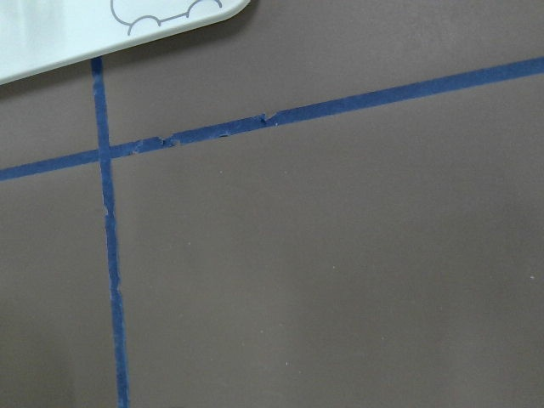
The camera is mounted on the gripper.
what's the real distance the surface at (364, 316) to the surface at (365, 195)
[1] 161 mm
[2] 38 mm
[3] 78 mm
3
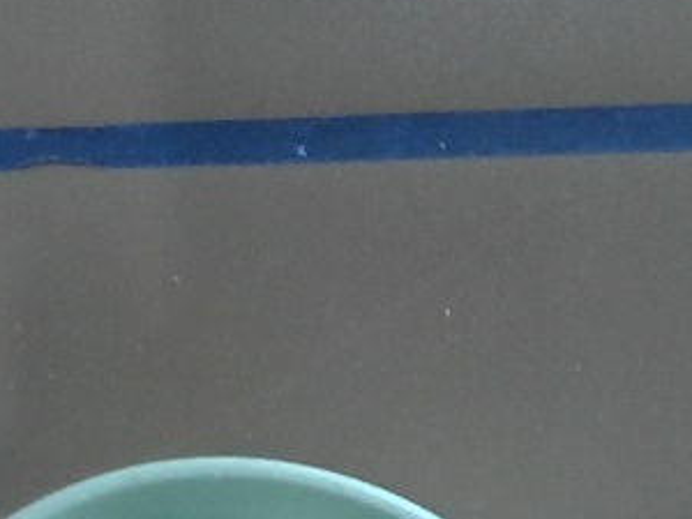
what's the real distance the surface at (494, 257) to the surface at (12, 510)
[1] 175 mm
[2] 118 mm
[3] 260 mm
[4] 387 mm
2
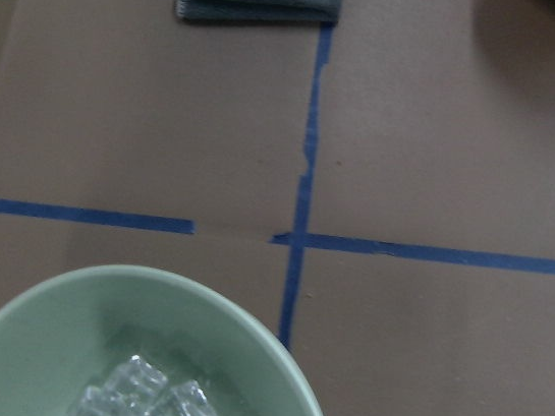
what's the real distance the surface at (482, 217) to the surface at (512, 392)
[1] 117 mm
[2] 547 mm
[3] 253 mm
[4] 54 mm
1
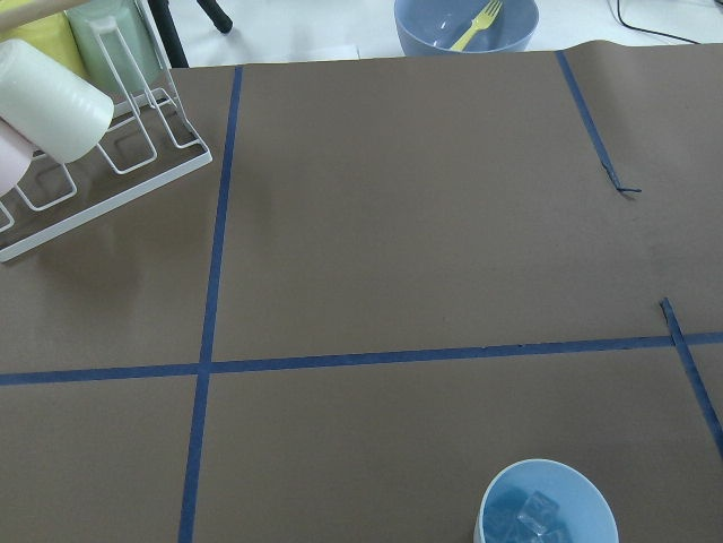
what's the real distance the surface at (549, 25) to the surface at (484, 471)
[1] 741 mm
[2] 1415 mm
1
